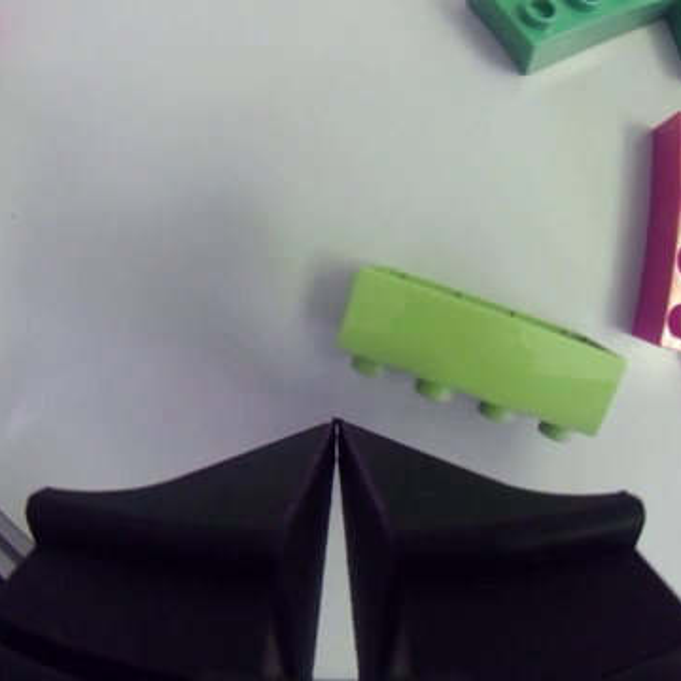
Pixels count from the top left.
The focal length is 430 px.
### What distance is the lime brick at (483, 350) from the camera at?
approximately 8.5cm

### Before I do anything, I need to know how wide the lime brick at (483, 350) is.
approximately 1.9cm

